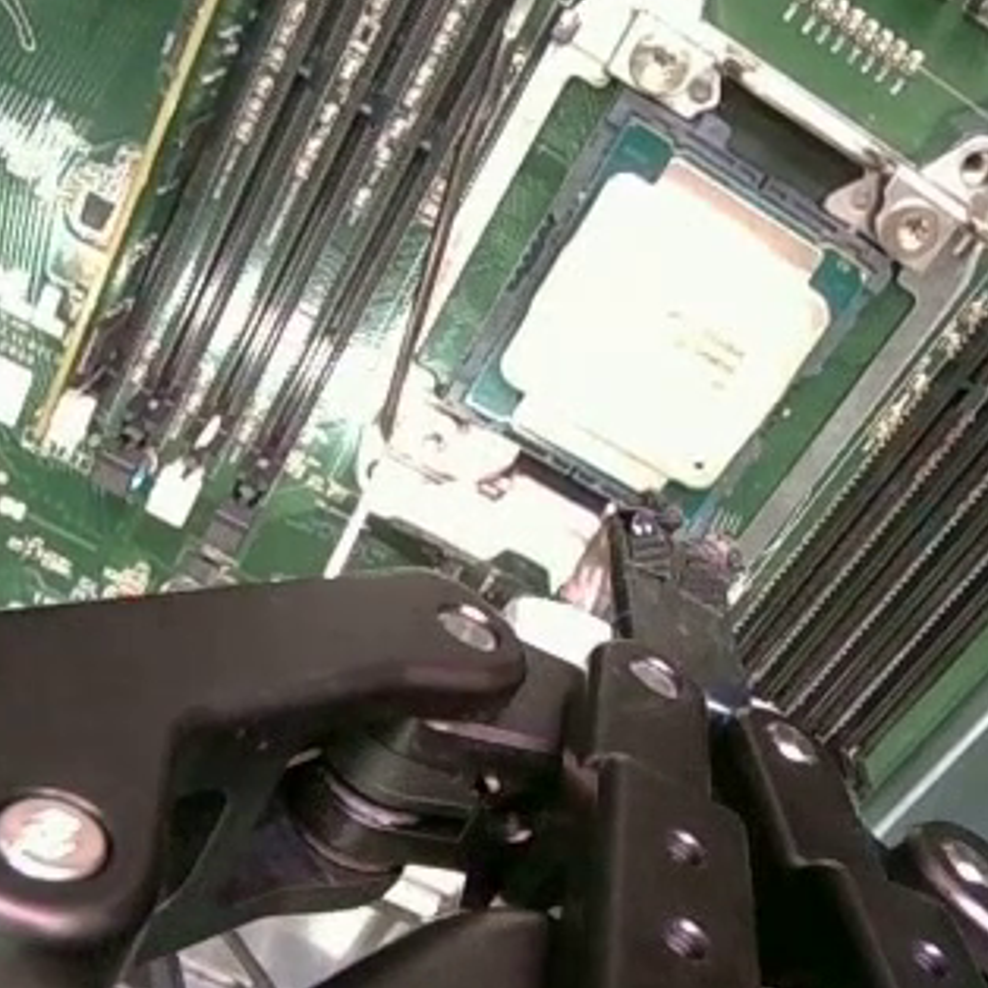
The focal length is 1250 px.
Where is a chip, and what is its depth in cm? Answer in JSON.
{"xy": [668, 325], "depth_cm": 19.8}
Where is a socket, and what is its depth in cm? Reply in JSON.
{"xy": [567, 212], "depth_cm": 19.3}
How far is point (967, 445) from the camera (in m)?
0.21
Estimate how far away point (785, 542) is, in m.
0.23
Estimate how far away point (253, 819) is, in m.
0.10
